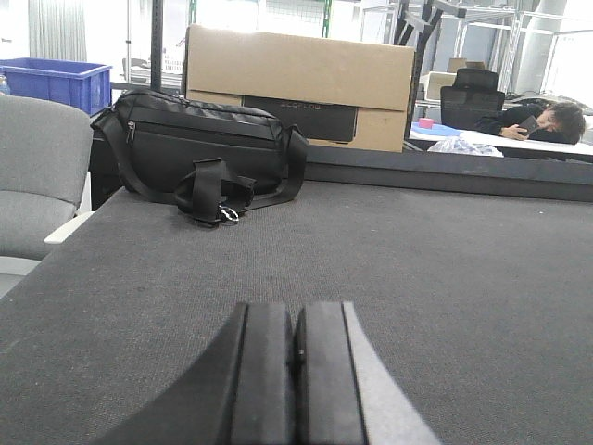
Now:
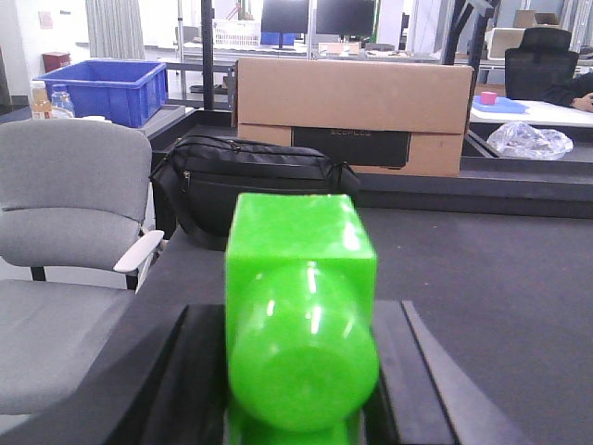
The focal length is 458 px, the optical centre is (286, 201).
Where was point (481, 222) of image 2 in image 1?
[423, 195]
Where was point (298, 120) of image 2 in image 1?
[249, 89]
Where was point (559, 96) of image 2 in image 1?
[488, 126]
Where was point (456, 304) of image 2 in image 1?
[402, 244]
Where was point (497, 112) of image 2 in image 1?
[434, 134]
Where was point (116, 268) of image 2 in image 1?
[46, 240]
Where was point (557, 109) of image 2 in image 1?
[487, 136]
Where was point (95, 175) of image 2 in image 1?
[30, 155]
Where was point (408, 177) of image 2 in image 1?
[355, 150]
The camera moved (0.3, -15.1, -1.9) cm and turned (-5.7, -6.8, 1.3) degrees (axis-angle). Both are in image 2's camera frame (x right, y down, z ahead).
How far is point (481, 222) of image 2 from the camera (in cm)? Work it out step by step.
In image 1: (423, 195)
Lens distortion: small
With the camera's turn undone = (423, 195) rotated by (5.7, 6.8, -1.3) degrees = (485, 144)
Disparity in y = 144 - 222 = -78 px
Pixels from centre = 144 - 201 = -57 px
Depth = (focal length * move down - pixels from centre * move ahead) / disparity = (458 * (-15.1) - (-57) * (-1.9)) / (-78) = (-6915.8 - 108.3) / (-78) = -7024.1 / (-78) = 90.1 cm
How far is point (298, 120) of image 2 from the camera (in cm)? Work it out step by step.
In image 1: (249, 89)
Lens distortion: small
With the camera's turn undone = (249, 89) rotated by (5.7, 6.8, -1.3) degrees = (300, 40)
Disparity in y = 40 - 120 = -80 px
Pixels from centre = 40 - 201 = -161 px
Depth = (focal length * move down - pixels from centre * move ahead) / disparity = (458 * (-15.1) - (-161) * (-1.9)) / (-80) = (-6915.8 - 305.9) / (-80) = -7221.7 / (-80) = 90.3 cm
